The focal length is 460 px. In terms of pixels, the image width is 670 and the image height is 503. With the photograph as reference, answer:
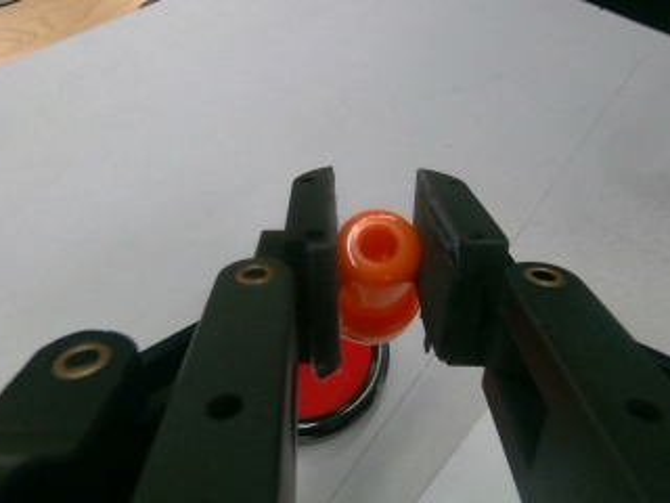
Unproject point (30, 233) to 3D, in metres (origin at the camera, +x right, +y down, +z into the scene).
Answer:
(-0.137, -0.008, 0.206)

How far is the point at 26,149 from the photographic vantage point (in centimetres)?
23.4

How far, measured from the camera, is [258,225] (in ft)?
0.72

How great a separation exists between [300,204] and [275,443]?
0.171 feet

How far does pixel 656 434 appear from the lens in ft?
0.15

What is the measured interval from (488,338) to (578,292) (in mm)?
19

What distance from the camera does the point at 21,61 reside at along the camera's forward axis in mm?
273

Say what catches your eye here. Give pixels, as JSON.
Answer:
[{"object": "red disc", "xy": [327, 386]}]

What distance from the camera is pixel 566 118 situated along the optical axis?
0.958ft

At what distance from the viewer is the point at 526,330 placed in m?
0.07

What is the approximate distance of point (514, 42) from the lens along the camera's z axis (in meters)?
0.34

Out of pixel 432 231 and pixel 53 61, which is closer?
pixel 432 231

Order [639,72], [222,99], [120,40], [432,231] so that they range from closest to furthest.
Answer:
1. [432,231]
2. [222,99]
3. [120,40]
4. [639,72]

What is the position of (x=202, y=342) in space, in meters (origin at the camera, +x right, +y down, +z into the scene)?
(-0.018, 0.012, 0.062)

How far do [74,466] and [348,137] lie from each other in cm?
23.5

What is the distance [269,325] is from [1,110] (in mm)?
266

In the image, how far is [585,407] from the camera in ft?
0.17

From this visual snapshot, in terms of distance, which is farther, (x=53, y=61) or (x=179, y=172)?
(x=53, y=61)
